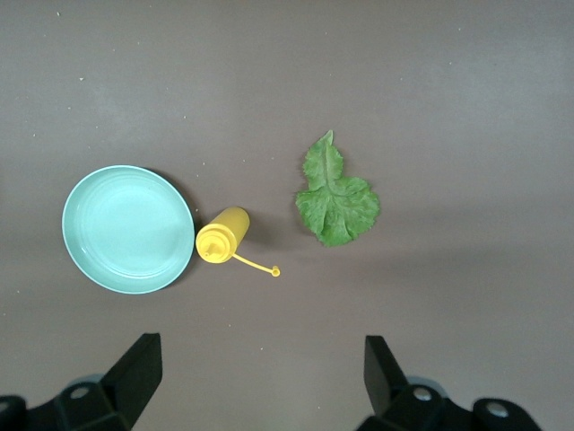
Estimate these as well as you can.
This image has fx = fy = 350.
If this photo were rotated 90 degrees counterclockwise, would the yellow squeeze bottle near (218, 240) end up above or below the green lettuce leaf?
Answer:
Below
If some code reports x(the yellow squeeze bottle near (218, 240)) > x(the green lettuce leaf) for this photo, which way across the image, left or right, does its x-axis run?
Answer:
Left
